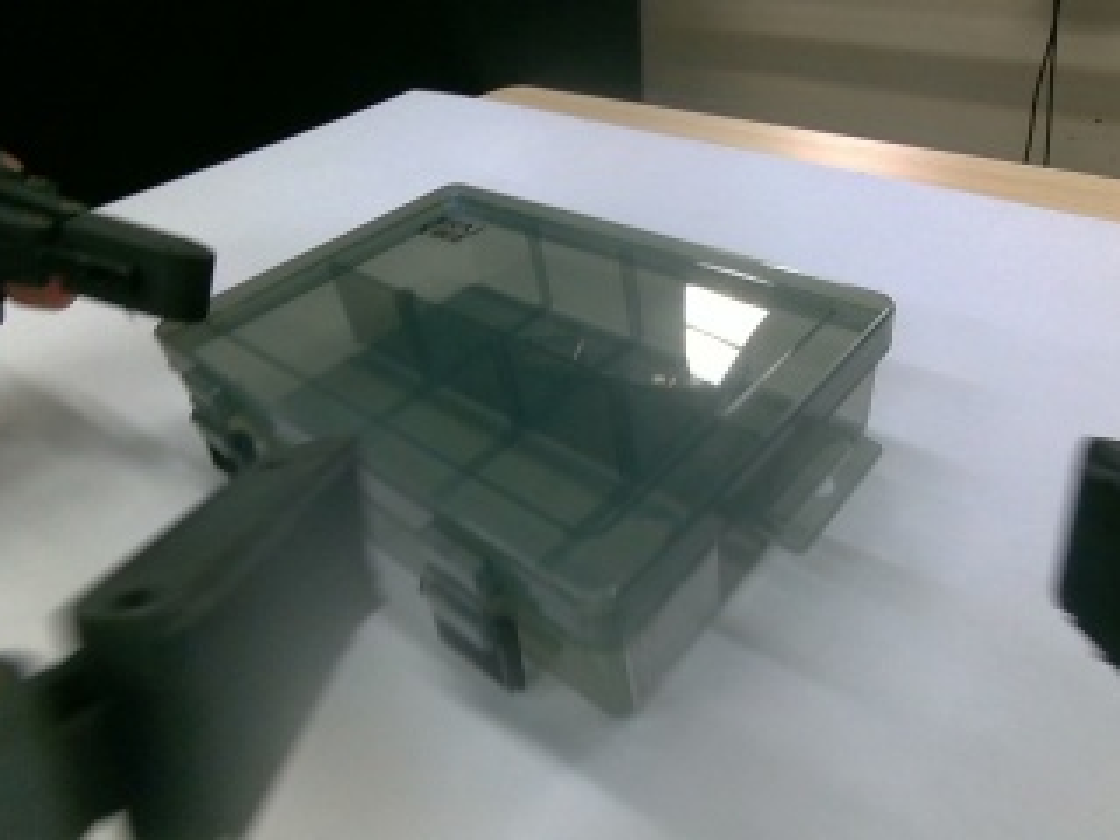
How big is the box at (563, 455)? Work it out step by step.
True size ≈ 21.4 cm
Edge pixels: (163, 351), (827, 524)
Size in pixels = sqrt((827 - 163)^2 + (524 - 351)^2) = 686 px
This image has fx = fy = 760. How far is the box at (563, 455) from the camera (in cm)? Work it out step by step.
Depth = focal length * true size / size in pixels = 760 * 21.4 / 686 = 23.7 cm
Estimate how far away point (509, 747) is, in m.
0.172
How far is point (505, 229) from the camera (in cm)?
30.3
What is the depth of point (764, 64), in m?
1.512
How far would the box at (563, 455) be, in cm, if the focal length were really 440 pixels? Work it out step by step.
Depth = focal length * true size / size in pixels = 440 * 21.4 / 686 = 13.7 cm
